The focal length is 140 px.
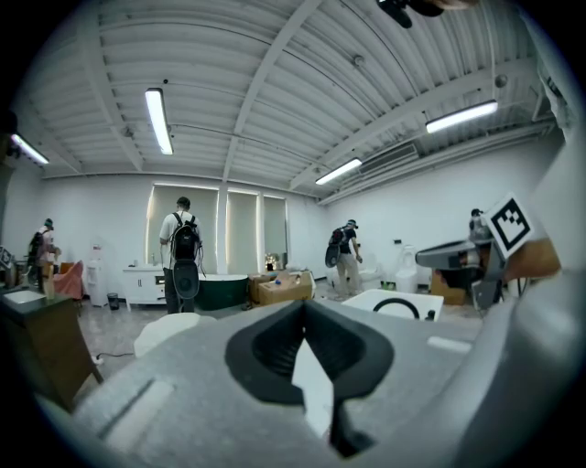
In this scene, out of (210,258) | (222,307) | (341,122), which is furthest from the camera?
(210,258)

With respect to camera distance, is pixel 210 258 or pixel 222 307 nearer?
pixel 222 307

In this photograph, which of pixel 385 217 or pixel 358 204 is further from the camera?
pixel 358 204

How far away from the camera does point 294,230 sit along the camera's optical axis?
3.83 meters

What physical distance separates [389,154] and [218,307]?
411.0 cm

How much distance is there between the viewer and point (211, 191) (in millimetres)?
2771

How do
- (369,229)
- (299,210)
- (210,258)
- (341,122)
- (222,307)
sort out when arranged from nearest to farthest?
(341,122) < (222,307) < (210,258) < (369,229) < (299,210)

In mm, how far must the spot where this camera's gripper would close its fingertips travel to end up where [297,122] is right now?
2242

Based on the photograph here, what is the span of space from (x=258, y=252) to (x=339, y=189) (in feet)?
9.25

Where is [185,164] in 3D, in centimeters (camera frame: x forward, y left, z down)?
(217.4, 230.1, -134.8)

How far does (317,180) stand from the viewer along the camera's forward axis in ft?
9.68

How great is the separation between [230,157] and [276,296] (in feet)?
7.92

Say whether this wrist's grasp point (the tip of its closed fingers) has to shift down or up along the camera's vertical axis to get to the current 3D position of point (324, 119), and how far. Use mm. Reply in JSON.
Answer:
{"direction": "up", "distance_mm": 1634}

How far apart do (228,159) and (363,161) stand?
249.2cm

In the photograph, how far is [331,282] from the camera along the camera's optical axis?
3.27 metres

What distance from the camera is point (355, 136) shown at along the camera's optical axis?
1.86 m

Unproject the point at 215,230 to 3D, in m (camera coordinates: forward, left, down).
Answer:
(2.750, 1.820, 0.012)

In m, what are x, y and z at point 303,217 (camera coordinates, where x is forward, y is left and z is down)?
(4.058, -0.137, -0.392)

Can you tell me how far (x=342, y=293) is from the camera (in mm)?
2427

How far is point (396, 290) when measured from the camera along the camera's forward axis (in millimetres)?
2103

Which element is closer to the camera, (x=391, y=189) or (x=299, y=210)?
(x=391, y=189)

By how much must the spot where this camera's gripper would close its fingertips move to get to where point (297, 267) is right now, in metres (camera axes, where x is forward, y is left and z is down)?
(2.198, 0.039, 0.583)

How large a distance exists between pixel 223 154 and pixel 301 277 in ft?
8.57

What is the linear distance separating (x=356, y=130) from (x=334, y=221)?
2.78 meters

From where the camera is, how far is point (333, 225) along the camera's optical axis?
4289mm

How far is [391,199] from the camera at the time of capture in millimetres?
2802

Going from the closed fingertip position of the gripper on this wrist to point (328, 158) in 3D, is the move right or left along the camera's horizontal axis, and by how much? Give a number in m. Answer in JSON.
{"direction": "right", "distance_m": 0.539}
